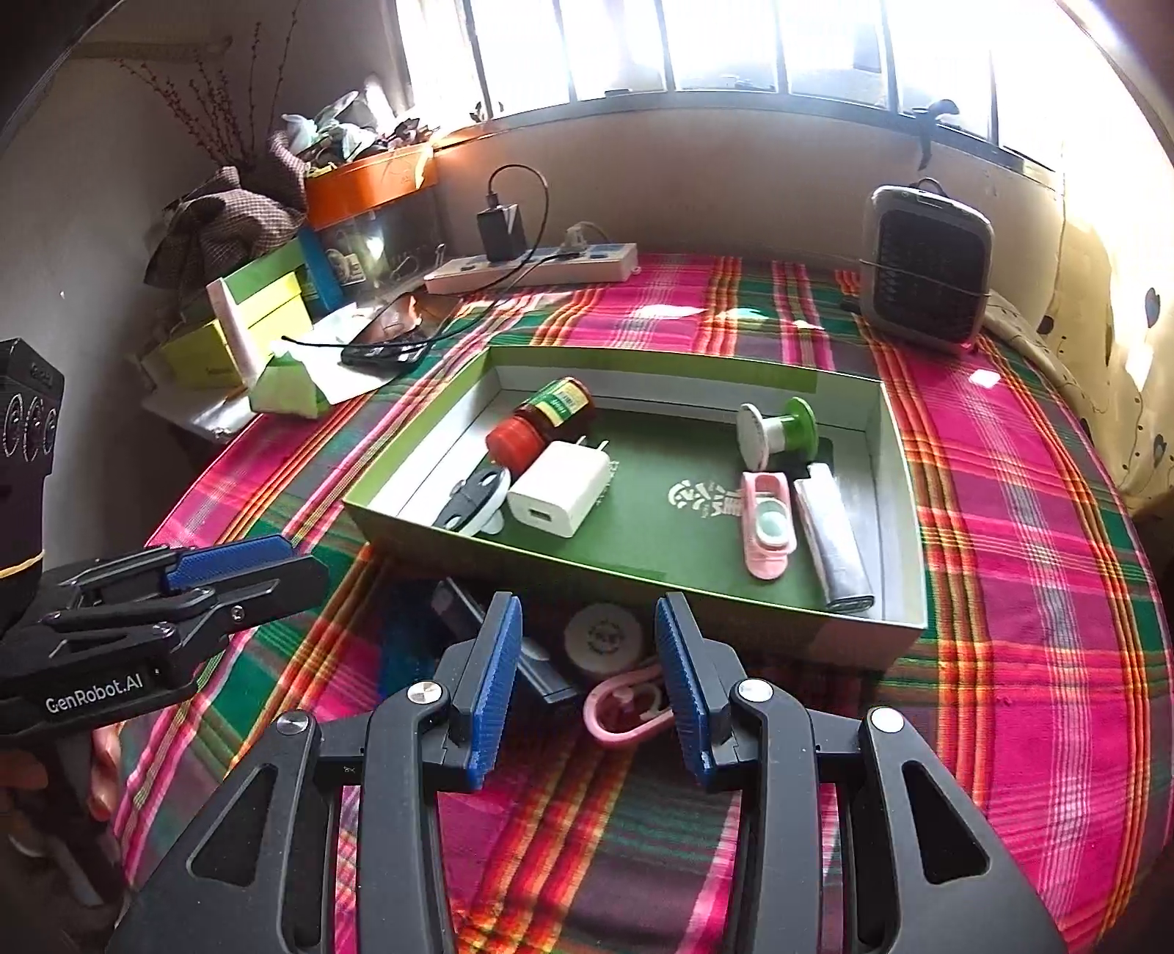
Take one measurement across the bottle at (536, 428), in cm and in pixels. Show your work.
Actual span ≈ 6.2 cm
Edges: (491, 458), (590, 394)
Apparent span = sqrt((590 - 491)^2 + (458 - 394)^2) = 118 px
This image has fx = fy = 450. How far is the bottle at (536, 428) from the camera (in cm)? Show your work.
Depth = focal length * actual span / apparent span = 450 * 6.2 / 118 = 23.6 cm
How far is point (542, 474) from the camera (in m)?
0.204
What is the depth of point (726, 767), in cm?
6.4
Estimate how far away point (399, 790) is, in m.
0.053
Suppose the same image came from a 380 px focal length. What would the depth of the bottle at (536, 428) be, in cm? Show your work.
Depth = focal length * actual span / apparent span = 380 * 6.2 / 118 = 20.0 cm
